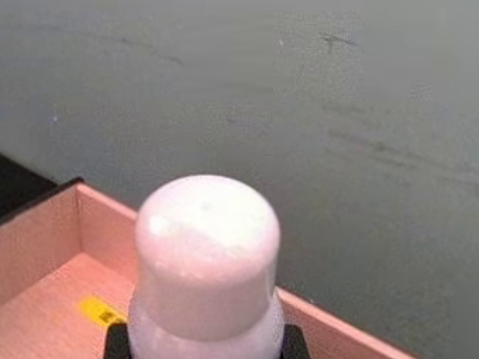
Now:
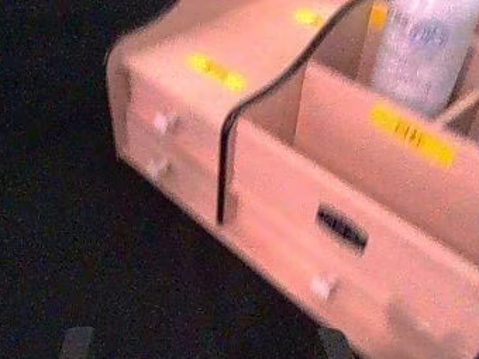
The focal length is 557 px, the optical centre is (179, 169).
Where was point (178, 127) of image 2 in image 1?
out of view
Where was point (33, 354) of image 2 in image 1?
out of view
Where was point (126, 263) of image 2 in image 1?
out of view
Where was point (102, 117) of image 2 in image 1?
out of view
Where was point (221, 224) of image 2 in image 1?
out of view
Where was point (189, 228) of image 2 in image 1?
out of view
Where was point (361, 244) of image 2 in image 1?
out of view
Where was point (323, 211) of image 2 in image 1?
out of view
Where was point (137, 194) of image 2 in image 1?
out of view
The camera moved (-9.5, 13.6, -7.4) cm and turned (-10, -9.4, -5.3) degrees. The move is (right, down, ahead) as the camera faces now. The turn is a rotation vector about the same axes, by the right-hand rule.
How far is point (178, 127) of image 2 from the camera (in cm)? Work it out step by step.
Same point in image 1: out of view, so can't triangulate
Estimated depth: about 35.8 cm
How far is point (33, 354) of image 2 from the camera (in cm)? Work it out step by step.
Same point in image 1: out of view, so can't triangulate
Estimated depth: about 30.5 cm
